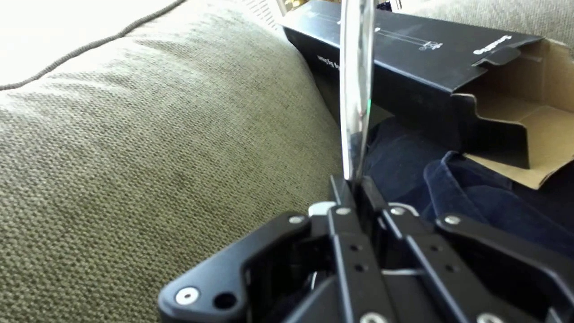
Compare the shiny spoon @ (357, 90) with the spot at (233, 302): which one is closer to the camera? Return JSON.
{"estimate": "spot at (233, 302)"}
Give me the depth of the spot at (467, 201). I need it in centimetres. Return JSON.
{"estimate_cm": 20.5}
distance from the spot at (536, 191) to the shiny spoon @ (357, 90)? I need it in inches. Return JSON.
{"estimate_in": 6.6}
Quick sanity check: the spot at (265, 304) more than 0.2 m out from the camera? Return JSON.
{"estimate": false}
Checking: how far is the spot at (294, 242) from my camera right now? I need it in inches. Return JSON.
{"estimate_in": 4.4}
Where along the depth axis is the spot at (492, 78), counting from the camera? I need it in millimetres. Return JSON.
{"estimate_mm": 312}
